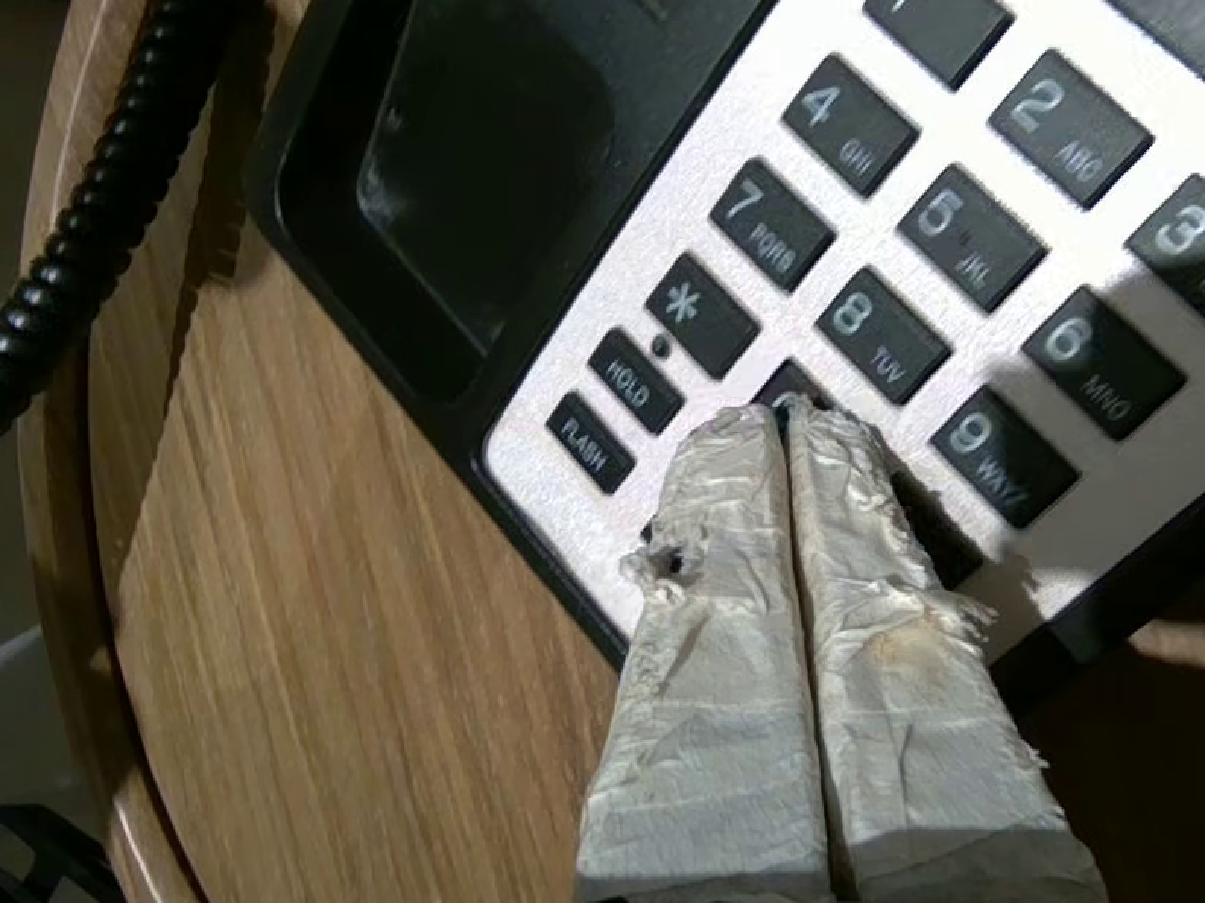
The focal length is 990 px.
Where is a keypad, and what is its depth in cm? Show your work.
Location: (980, 234)
Edges: (923, 194), (1017, 281)
Size in pixels = √((1017 − 923)² + (281 − 194)²) = 128 px
Physical size ≈ 1.5 cm
Distance from the camera = focal length × physical size ÷ size in pixels = 990 × 1.5 ÷ 128 = 11.6 cm
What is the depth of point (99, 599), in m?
0.24
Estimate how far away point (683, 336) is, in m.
0.13
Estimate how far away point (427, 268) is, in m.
0.16
